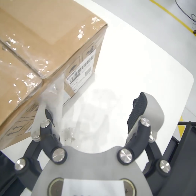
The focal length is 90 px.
The distance between the lens and the box at pixel (26, 36) is 10 cm.
The spot at pixel (78, 185) appears at a camera distance of 5 cm.
The spot at pixel (169, 80) sits 32 cm from the camera.
From the viewpoint of this photo, the spot at pixel (169, 10) is 139 cm away.
The spot at pixel (42, 131) appears at a camera distance of 7 cm.
The camera depth at the spot at pixel (176, 28) is 131 cm.
The Euclidean distance from the spot at pixel (169, 80) to the box at pixel (26, 36) measures 42 cm.
Measured from the camera, the spot at pixel (41, 29) is 11 cm away.
